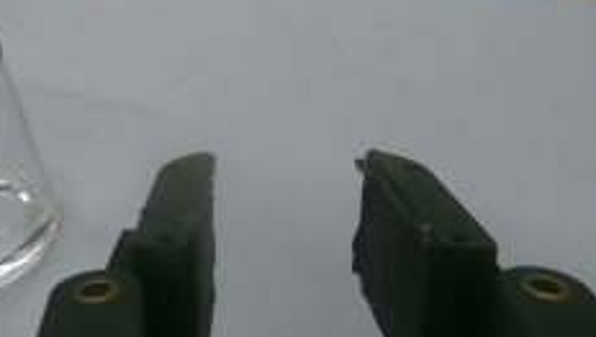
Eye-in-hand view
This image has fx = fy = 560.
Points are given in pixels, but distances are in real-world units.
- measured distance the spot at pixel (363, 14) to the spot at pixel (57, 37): 6.9 inches.
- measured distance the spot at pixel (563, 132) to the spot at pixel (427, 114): 2.4 inches.
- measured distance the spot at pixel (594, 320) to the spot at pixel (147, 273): 2.1 inches.
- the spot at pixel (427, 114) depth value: 10.9 inches.
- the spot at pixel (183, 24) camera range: 12.4 inches.
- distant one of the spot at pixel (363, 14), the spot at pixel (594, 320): The spot at pixel (363, 14).
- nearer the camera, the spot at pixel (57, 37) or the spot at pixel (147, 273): The spot at pixel (147, 273).
